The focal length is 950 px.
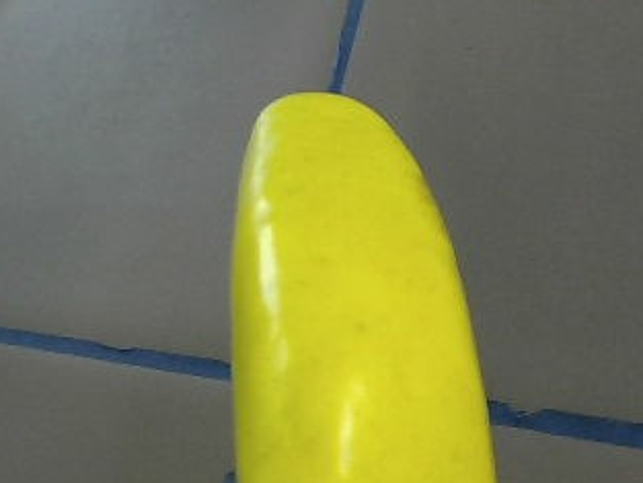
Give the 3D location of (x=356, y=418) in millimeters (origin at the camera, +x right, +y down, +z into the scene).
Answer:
(5, 24, 128)

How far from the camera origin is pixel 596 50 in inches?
18.02

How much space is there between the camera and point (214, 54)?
1.904 feet

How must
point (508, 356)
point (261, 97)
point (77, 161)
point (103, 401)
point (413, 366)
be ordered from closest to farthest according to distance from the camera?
point (413, 366), point (508, 356), point (103, 401), point (261, 97), point (77, 161)

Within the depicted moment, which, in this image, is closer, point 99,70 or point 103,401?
point 103,401

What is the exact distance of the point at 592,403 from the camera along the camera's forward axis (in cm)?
39.3

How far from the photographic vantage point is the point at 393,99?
501mm

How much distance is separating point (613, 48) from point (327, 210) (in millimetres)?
342

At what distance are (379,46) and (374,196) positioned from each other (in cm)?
37.8

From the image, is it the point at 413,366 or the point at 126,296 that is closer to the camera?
the point at 413,366

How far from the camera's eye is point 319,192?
0.156 meters

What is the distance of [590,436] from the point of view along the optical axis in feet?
1.274

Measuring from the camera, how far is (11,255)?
592mm

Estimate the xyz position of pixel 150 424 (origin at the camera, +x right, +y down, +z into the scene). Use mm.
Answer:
(-88, 95, 490)

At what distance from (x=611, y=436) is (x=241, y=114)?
0.274m

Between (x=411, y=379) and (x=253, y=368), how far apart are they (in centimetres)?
2.4

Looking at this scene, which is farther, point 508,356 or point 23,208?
point 23,208

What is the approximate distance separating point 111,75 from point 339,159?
19.13 inches

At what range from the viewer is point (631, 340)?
39.6 cm

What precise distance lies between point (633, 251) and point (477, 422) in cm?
29.5

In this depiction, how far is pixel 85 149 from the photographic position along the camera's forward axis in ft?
1.970

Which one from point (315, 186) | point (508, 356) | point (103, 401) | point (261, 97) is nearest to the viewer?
point (315, 186)

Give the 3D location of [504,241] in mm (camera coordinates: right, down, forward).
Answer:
(83, 0, 440)
